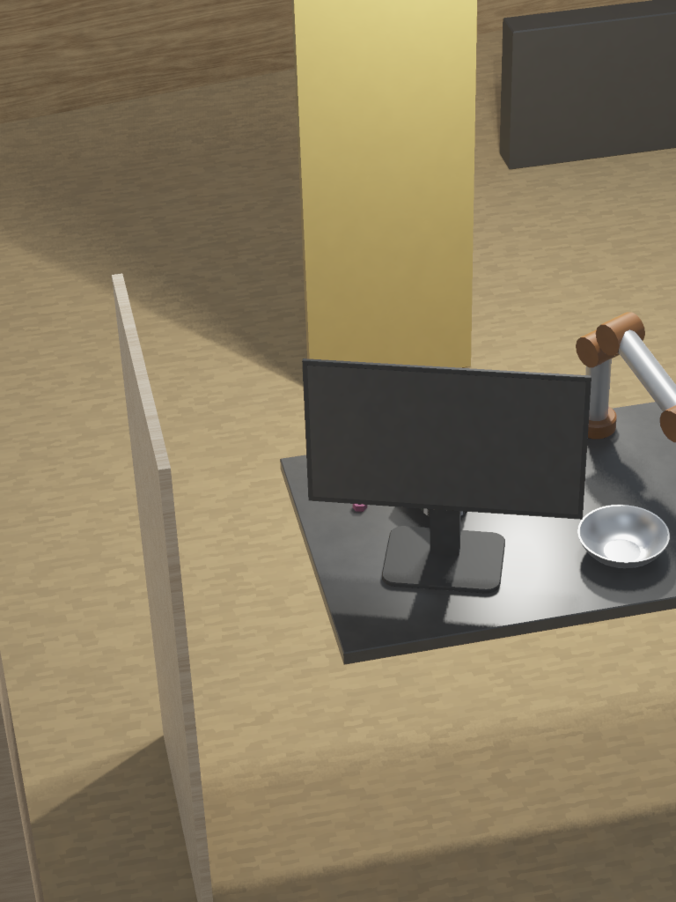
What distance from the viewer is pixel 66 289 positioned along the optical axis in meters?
5.821

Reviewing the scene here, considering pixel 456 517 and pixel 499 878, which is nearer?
pixel 456 517

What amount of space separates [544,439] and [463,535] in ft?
1.094

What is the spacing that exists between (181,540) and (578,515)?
61.52 inches

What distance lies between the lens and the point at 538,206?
241.83 inches

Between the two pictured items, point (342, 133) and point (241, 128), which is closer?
point (342, 133)

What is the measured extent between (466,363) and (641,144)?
1.384 m

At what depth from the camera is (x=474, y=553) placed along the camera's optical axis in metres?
3.646

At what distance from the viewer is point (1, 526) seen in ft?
16.137

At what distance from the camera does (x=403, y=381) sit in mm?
3411

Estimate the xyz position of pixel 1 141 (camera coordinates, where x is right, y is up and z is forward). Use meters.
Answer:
(-1.140, 1.048, 6.595)

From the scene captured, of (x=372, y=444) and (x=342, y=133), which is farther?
(x=342, y=133)

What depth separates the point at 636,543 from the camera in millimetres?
3667

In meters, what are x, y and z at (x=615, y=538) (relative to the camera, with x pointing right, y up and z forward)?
(0.525, -0.165, 3.679)

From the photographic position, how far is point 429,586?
3.577 m

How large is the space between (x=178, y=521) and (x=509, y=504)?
155.2 cm

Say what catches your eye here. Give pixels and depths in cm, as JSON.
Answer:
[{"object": "bowl", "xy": [623, 536], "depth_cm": 368.3}]

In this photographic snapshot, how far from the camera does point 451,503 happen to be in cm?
355.7
